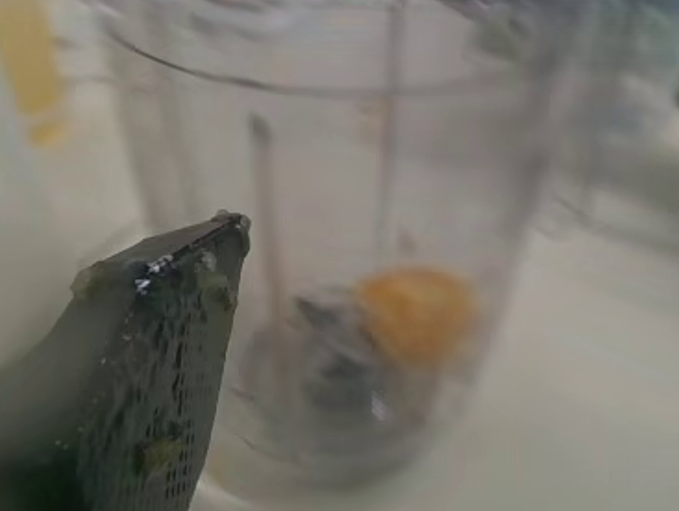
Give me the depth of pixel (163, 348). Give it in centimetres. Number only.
7
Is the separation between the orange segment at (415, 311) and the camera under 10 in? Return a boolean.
true
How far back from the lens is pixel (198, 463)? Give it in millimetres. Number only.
87
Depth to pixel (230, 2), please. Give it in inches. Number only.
5
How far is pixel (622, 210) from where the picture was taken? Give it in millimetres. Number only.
385
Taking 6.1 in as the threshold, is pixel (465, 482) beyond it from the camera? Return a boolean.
true
